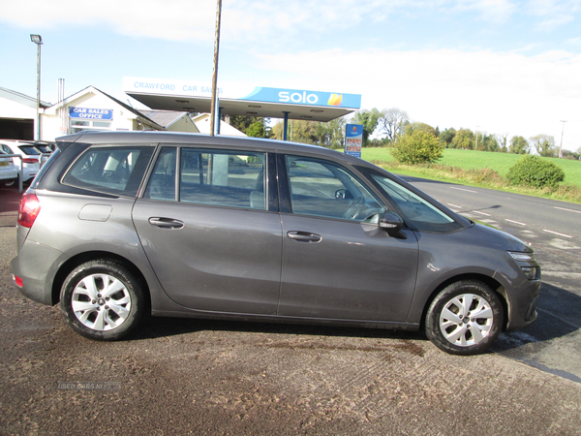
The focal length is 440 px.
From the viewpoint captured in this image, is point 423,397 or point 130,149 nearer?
point 423,397

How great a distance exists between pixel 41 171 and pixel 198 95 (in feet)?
76.7

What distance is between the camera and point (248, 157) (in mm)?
3861

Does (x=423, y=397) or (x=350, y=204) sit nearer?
(x=423, y=397)

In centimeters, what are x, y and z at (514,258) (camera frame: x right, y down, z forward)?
(195, 35, 384)

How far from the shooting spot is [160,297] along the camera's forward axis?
3668 millimetres

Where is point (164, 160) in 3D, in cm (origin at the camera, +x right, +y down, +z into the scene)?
(-109, -50, 379)

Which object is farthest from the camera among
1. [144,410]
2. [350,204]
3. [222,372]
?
[350,204]

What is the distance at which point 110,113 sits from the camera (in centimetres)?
2956

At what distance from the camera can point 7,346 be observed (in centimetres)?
350

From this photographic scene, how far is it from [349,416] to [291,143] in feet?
7.87

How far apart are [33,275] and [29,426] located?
4.85ft

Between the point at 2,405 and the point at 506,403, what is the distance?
3.33 m

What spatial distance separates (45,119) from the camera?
30.2m

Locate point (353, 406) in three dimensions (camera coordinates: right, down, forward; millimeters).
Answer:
(423, 1255, 2936)

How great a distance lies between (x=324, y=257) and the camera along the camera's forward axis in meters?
3.60

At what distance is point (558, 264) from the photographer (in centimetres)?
776

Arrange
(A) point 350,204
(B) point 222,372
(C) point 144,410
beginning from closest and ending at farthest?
(C) point 144,410 → (B) point 222,372 → (A) point 350,204

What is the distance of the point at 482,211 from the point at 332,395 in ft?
45.0

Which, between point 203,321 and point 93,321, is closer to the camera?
point 93,321

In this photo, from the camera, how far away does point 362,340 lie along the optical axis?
4027 mm

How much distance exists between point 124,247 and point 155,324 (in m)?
0.97

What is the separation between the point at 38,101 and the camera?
28.7m
